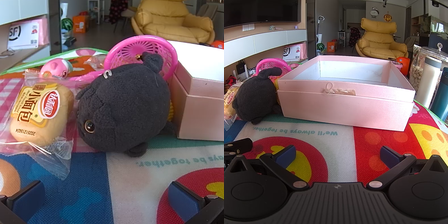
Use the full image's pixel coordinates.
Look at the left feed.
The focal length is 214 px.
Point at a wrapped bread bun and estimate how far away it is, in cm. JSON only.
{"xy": [42, 114], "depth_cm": 17.9}
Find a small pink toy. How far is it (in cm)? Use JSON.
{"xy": [56, 67], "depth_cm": 27.2}
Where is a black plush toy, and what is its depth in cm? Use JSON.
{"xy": [124, 105], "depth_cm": 16.1}
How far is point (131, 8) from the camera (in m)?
3.330
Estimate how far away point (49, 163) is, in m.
0.170
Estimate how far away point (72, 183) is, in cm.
16.4
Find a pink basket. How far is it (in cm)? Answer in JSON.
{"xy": [141, 56], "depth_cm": 18.7}
